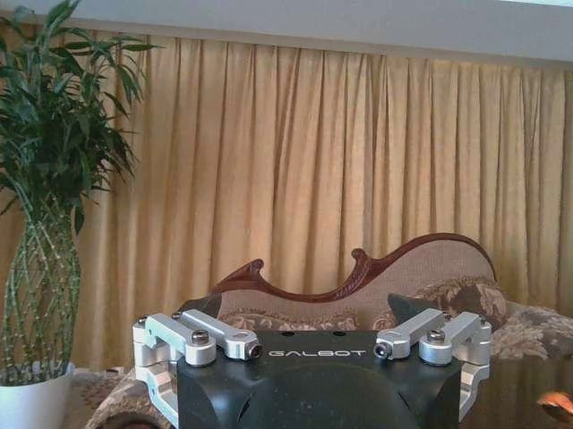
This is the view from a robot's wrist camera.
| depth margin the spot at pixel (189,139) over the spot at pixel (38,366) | 0.7 meters |
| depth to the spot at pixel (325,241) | 2.5 meters |
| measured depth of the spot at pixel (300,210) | 2.4 meters |
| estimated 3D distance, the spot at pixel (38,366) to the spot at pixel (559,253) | 3.4 meters |
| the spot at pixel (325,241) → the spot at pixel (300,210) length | 0.3 meters |
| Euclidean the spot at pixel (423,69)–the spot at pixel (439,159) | 0.7 meters |
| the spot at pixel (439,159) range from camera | 2.6 meters |
